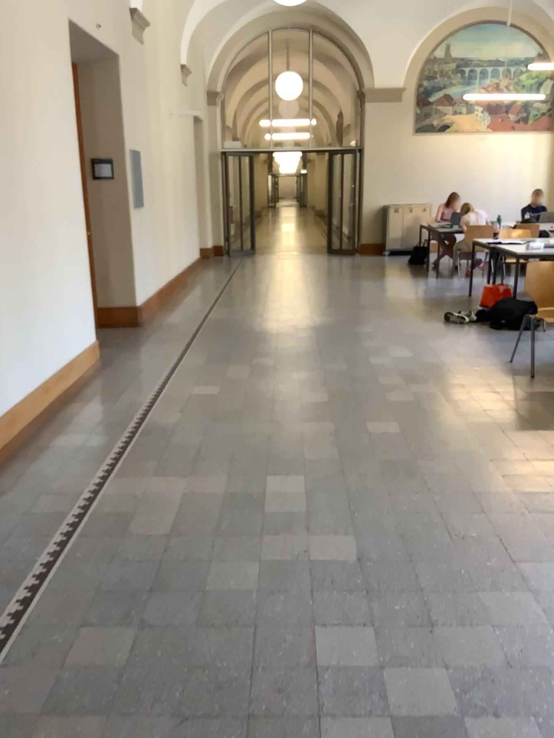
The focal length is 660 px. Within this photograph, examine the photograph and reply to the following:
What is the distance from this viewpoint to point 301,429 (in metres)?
4.04

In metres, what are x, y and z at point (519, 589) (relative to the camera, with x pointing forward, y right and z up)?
(2.44, 0.89, -0.81)

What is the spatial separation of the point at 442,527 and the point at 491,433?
4.12 ft

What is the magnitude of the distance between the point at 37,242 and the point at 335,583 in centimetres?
294

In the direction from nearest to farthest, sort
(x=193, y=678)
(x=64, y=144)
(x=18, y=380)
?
(x=193, y=678) → (x=18, y=380) → (x=64, y=144)

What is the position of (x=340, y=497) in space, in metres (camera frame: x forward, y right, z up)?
(3.19, 0.31, -0.62)

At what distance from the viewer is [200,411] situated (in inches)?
172

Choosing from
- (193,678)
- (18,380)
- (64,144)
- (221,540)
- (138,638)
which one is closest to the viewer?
(193,678)

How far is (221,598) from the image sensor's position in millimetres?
2412

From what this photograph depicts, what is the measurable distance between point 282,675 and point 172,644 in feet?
1.27

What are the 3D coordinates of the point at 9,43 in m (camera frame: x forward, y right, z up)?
(3.83, -1.57, 1.91)

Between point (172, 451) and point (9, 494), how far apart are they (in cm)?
89

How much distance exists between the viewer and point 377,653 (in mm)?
2128

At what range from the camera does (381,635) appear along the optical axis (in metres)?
2.21

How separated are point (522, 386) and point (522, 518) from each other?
2.07 meters

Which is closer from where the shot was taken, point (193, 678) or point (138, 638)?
point (193, 678)

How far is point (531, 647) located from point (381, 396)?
102 inches

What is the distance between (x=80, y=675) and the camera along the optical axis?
6.68 ft

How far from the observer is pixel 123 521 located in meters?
2.97

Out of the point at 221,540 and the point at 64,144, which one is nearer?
the point at 221,540

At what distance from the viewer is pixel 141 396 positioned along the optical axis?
4.68 metres

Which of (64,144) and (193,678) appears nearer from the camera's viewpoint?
(193,678)

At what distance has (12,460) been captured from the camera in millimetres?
3674
